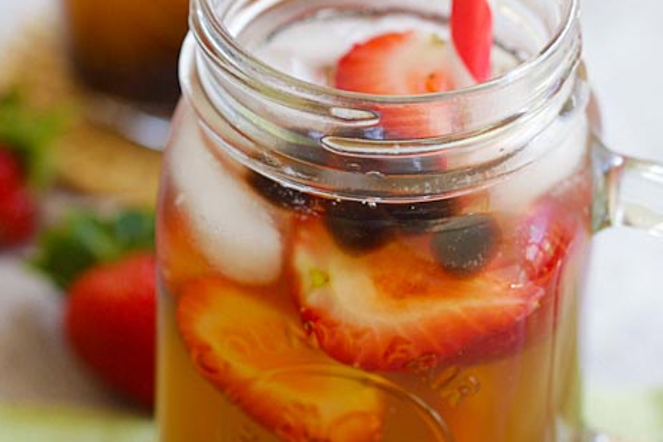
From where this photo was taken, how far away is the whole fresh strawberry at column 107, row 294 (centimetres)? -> Along the camera's viewing axis, the whole fresh strawberry at column 107, row 294 is 59.0 centimetres out.
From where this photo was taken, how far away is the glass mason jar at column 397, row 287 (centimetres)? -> Along the camera's viewing axis, the glass mason jar at column 397, row 287 is 47.4 centimetres out.
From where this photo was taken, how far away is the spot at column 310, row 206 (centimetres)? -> Along the camera's viewing axis, the spot at column 310, row 206 is 47.4 centimetres out.
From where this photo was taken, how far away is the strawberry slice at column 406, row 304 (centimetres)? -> Along the camera's viewing axis, the strawberry slice at column 406, row 304 is 47.5 centimetres out.
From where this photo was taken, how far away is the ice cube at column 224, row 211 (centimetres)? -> Along the camera's viewing axis, the ice cube at column 224, row 211 is 48.5 centimetres out.
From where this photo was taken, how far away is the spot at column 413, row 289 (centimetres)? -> Along the camera's viewing axis, the spot at column 413, row 289 is 47.4 centimetres out.
